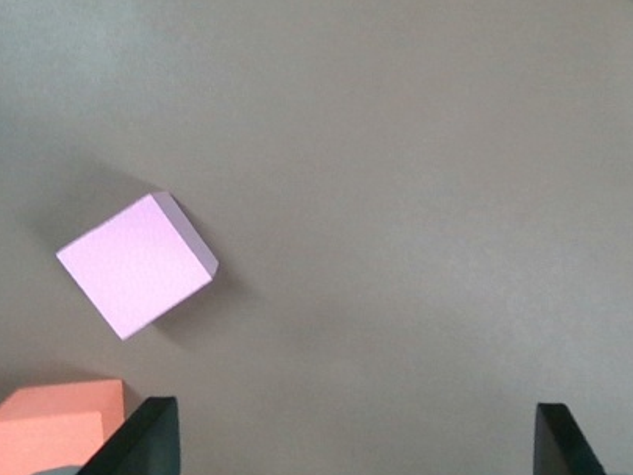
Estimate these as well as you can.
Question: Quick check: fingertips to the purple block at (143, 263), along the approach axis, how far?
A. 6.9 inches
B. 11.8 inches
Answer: A

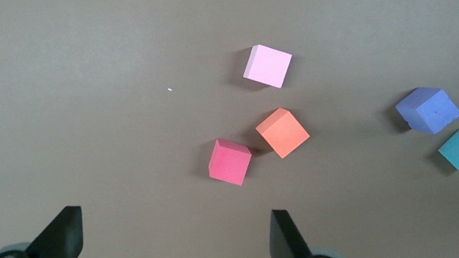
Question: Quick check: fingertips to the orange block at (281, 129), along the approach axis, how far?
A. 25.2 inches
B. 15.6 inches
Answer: B

